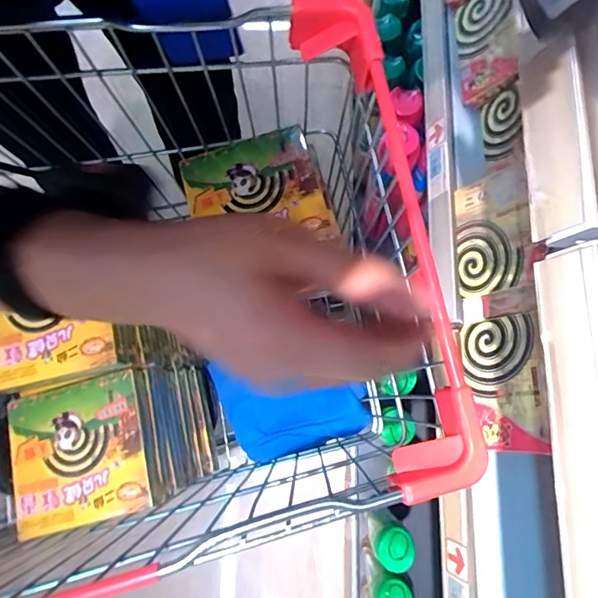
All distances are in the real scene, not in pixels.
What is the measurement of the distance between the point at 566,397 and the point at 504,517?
302mm

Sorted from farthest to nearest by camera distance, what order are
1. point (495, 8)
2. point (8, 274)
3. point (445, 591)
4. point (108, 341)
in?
point (495, 8), point (445, 591), point (108, 341), point (8, 274)

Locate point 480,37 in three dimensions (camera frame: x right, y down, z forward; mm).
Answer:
(234, -336, 609)

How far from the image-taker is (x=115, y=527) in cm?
43.8

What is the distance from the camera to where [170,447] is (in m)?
0.517

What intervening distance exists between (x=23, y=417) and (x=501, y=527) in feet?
1.708

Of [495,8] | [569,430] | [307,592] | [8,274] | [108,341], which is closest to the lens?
[8,274]

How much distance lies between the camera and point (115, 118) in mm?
1137

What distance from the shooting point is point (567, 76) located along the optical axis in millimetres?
304

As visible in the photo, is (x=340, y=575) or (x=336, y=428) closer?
(x=336, y=428)

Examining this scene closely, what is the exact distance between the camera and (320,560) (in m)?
1.005

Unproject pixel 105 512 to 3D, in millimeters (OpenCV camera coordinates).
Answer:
(-187, 207, 455)

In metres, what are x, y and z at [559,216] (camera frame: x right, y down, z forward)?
(0.165, -0.052, 0.294)

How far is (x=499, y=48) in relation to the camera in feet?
1.866

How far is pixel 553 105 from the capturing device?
1.018 ft

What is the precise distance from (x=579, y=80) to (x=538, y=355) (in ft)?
0.872

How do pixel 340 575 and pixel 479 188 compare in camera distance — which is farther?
pixel 340 575

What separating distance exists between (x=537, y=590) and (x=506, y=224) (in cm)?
39.5

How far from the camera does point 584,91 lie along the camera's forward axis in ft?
0.964

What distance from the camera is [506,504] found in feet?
1.682

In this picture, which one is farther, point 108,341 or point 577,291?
point 108,341

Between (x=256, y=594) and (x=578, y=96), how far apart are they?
104.5 centimetres

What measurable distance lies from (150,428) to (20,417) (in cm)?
12.9
